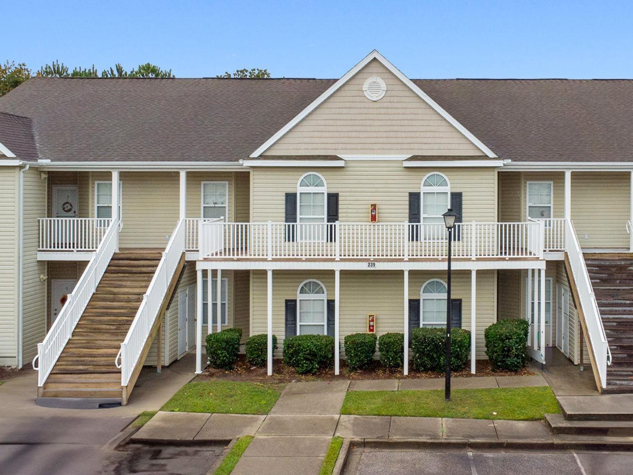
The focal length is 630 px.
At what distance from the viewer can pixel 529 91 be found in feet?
70.5

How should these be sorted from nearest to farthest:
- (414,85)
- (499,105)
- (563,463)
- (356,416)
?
(563,463)
(356,416)
(414,85)
(499,105)

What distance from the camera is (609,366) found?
1392 cm

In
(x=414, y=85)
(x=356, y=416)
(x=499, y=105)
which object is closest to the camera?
(x=356, y=416)

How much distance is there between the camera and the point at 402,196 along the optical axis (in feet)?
56.4

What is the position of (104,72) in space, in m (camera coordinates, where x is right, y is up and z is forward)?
(-14.03, 10.96, 43.30)

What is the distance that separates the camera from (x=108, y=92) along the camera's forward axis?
73.9 feet

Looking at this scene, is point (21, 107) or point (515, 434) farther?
point (21, 107)

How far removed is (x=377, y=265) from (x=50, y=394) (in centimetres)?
798

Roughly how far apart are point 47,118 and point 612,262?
687 inches

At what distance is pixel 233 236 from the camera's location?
16.8 metres

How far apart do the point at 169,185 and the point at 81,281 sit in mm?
4610

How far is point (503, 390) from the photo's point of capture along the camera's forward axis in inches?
549

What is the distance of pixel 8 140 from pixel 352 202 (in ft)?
31.2

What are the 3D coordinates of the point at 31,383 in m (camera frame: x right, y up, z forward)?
(-6.87, -3.52, 15.90)

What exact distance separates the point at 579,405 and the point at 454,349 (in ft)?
12.9

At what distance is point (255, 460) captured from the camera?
34.5 ft

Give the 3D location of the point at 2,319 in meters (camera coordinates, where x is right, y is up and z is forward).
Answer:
(-8.29, -2.16, 17.48)

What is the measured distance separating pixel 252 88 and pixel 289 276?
26.6 ft

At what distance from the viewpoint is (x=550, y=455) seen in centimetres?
1072

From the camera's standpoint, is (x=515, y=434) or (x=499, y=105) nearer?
(x=515, y=434)

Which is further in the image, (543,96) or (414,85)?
(543,96)

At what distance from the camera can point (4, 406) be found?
45.4ft
